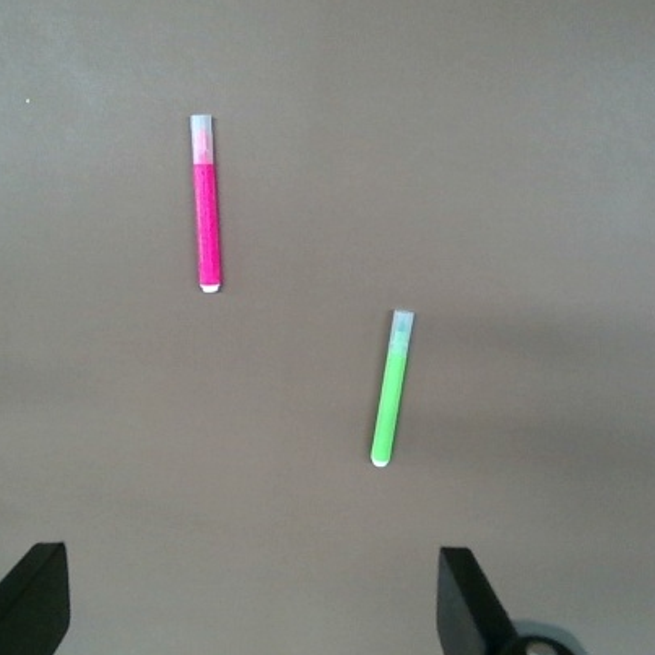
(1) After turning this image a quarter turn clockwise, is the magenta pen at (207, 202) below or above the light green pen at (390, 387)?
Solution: above
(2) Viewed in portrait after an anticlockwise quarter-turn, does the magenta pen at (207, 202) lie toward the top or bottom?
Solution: bottom
